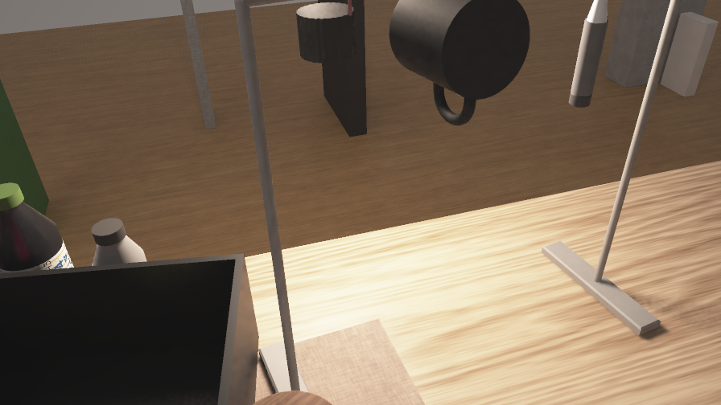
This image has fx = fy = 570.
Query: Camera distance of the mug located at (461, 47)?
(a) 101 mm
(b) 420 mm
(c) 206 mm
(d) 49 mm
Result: (b) 420 mm
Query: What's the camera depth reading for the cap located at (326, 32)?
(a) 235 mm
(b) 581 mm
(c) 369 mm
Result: (c) 369 mm
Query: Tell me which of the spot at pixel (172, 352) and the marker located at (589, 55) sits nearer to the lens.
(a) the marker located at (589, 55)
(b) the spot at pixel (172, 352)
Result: (a) the marker located at (589, 55)
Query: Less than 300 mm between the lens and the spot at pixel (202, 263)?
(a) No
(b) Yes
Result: (a) No
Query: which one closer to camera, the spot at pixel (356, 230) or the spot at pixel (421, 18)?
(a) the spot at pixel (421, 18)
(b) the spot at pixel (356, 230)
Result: (a) the spot at pixel (421, 18)
